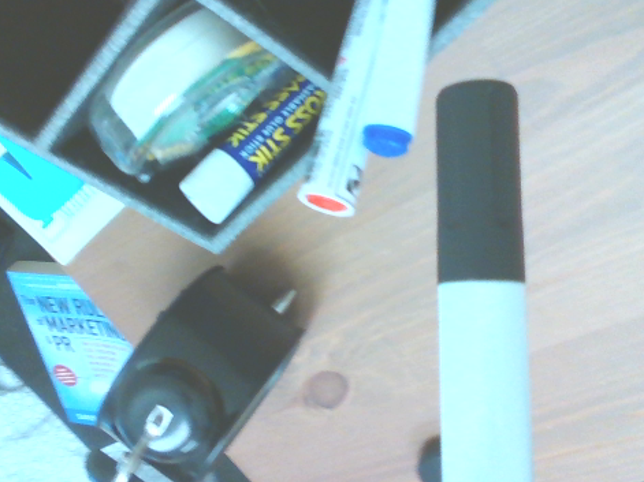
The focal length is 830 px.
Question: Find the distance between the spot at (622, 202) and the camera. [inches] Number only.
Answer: 13.0

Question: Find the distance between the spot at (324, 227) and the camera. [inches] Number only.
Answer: 15.0

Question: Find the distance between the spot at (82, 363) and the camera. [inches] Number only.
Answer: 37.8

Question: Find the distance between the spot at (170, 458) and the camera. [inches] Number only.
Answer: 13.4

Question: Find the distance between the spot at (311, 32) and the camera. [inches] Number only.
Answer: 10.5

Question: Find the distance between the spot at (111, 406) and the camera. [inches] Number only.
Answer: 13.7

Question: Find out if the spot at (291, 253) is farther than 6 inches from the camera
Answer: yes

